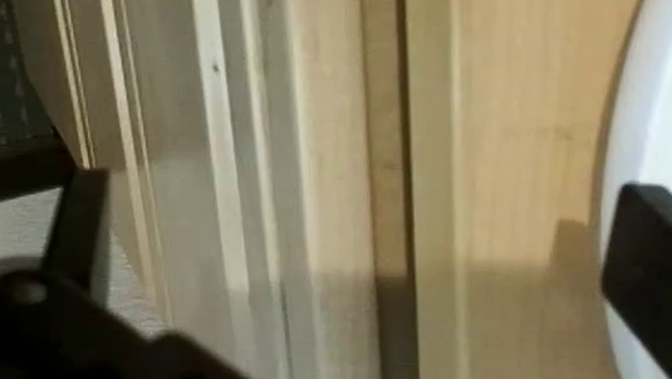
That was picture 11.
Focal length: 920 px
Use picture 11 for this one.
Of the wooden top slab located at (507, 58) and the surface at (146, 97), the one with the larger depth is the surface at (146, 97).
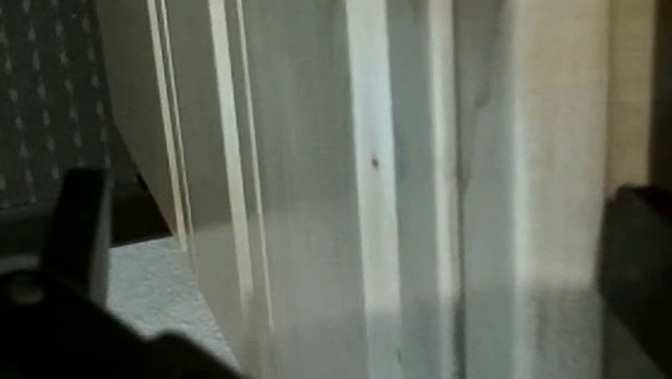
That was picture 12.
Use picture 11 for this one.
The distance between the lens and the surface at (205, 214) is 315 mm.
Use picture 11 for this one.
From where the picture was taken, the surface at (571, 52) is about 194 mm away.
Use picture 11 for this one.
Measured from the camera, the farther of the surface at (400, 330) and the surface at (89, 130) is the surface at (89, 130).
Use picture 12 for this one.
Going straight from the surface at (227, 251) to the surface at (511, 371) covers 240 mm.
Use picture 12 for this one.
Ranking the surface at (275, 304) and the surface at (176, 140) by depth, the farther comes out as the surface at (176, 140).
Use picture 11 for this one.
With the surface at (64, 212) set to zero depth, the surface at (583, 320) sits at 93 mm.
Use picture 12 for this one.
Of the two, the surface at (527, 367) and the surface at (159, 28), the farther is the surface at (159, 28).
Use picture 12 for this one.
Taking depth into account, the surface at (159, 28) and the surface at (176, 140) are 60 mm apart.
